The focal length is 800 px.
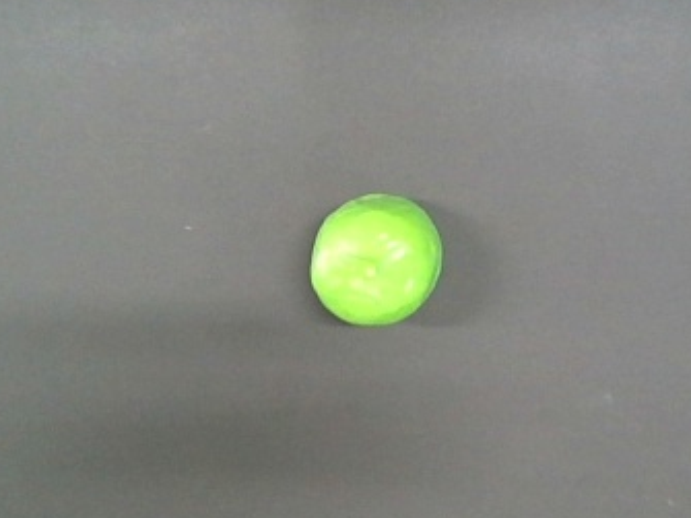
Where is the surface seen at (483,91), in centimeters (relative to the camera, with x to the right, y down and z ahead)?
(8.4, -10.1, 48.4)

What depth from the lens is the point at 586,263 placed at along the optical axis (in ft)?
1.618

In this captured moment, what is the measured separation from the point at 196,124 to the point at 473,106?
17.2 cm

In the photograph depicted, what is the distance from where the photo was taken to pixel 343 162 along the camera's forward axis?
50.3 cm

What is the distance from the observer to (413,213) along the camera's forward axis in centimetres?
45.8

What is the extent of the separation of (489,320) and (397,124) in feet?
0.449

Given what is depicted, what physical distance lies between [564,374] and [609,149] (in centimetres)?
14.6

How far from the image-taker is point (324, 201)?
50.9 centimetres

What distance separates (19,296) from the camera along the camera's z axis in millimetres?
549

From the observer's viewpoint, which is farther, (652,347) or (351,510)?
(351,510)

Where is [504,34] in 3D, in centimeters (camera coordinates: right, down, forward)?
(9.5, -13.4, 47.6)

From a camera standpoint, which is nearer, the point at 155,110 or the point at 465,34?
the point at 465,34

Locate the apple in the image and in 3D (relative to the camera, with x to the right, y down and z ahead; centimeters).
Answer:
[374,259], at (1.6, 0.0, 43.8)

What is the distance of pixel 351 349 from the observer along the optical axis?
524mm

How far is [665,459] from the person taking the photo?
50.9 cm

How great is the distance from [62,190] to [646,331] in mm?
386

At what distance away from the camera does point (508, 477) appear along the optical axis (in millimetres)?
526

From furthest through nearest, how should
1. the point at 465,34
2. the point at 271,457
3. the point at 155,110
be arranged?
1. the point at 271,457
2. the point at 155,110
3. the point at 465,34
